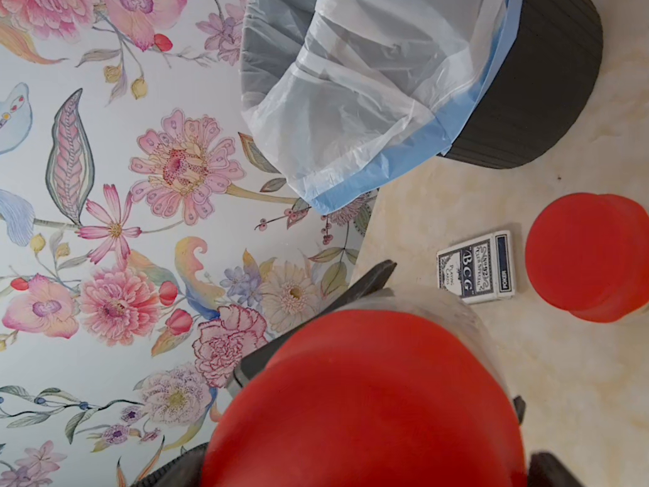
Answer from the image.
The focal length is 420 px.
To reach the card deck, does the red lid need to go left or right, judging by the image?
right
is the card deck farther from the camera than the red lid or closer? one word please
farther
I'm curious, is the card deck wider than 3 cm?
yes
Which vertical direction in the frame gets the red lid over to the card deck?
up
